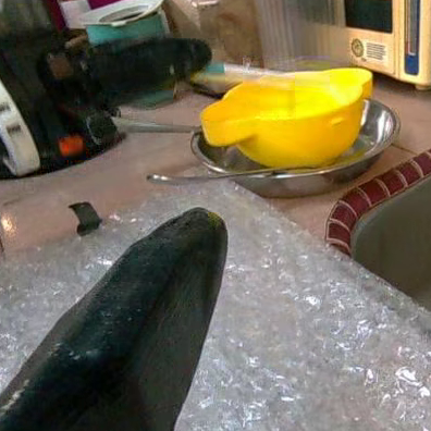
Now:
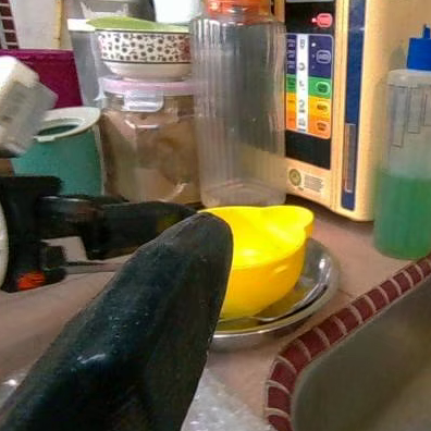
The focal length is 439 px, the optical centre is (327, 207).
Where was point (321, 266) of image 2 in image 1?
[381, 122]
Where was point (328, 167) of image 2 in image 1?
[389, 30]
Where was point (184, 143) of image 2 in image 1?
[244, 18]
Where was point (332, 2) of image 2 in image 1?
out of view
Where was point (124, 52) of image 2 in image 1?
out of view
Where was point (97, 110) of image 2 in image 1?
out of view
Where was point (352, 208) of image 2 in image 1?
[415, 73]
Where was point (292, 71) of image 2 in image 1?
out of view
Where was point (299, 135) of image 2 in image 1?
out of view
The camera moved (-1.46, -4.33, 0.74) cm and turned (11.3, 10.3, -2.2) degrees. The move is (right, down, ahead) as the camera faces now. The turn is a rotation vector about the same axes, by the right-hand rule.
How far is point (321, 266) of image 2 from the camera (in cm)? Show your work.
Match in image 1: (381, 122)
Lens distortion: small
With the camera's turn undone = (381, 122) rotated by (-11.3, -10.3, 2.2) degrees = (303, 211)
Disparity in y = 211 - 266 = -55 px
Pixels from centre = 211 - 207 = 4 px
Depth = (focal length · move down - pixels from centre · move ahead) / disparity = (439 · (-4.33) - 4 · 0.74) / (-55) = (-1900.87 - 2.96) / (-55) = -1903.83 / (-55) = 34.6 cm
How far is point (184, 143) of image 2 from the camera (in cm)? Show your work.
Match in image 1: (244, 18)
Lens distortion: small
With the camera's turn undone = (244, 18) rotated by (-11.3, -10.3, 2.2) degrees = (172, 103)
Disparity in y = 103 - 143 = -40 px
Pixels from centre = 103 - 207 = -104 px
Depth = (focal length · move down - pixels from centre · move ahead) / disparity = (439 · (-4.33) - (-104) · 0.74) / (-40) = (-1900.87 - (-76.96)) / (-40) = -1823.91 / (-40) = 45.6 cm
